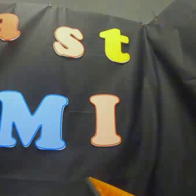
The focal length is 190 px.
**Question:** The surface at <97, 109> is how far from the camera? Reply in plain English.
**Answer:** Approximately 106.0 centimeters.

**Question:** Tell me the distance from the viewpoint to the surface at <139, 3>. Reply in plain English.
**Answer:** Maybe 214.2 centimeters.

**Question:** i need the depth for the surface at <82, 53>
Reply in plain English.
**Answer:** The camera is 113.7 centimeters from the surface at <82, 53>.

